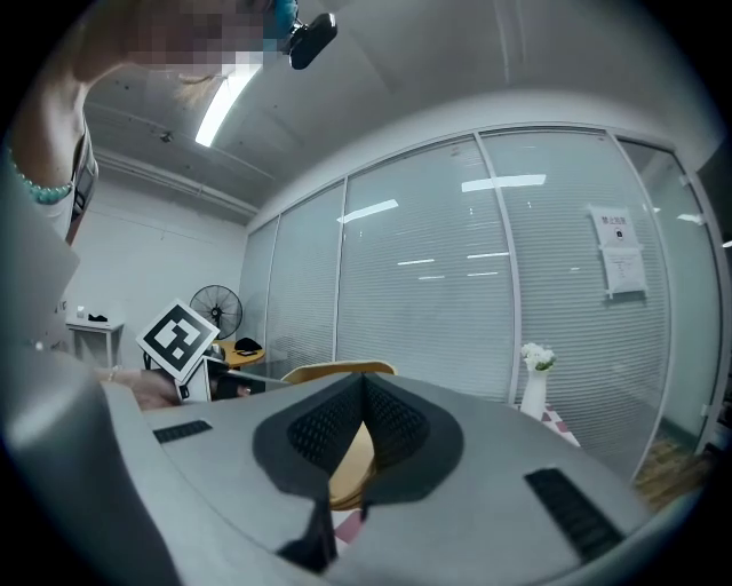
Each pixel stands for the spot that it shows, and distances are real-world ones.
Please determine how far apart the spot at (273, 292) and the spot at (475, 157) are. about 2118 millimetres
Please determine how far apart the spot at (444, 189) and the spot at (414, 161) are. about 360 millimetres
Please determine how far apart the spot at (380, 245) and the spot at (345, 131) are. about 1613 millimetres
Is the spot at (305, 261) nearer to the camera than the spot at (414, 161), or the other way round? the spot at (414, 161)
How far does the spot at (380, 245) lie from the point of view of this shot? about 1115 millimetres
Report the depth value at the spot at (444, 189). about 925 millimetres
The spot at (475, 157) and the spot at (345, 131): which is further from the camera? the spot at (345, 131)
I want to know how far the spot at (273, 292) is from the camera. about 1741 millimetres
